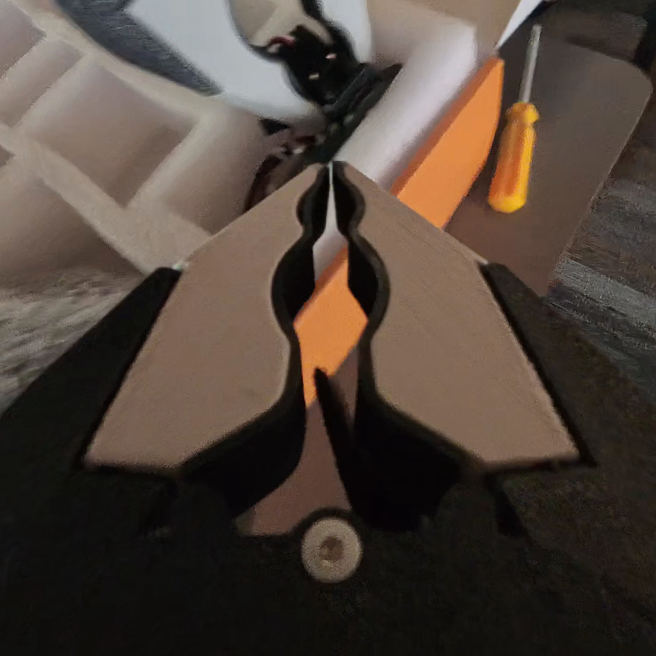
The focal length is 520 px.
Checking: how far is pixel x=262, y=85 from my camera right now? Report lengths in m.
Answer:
0.175 meters
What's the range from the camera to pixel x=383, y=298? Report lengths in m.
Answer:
0.089 meters
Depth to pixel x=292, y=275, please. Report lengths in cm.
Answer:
9.9 centimeters
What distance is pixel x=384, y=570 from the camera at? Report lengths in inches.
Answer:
2.2 inches
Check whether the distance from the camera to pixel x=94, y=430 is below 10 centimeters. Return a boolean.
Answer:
true
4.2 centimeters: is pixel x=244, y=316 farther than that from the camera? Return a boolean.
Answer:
true
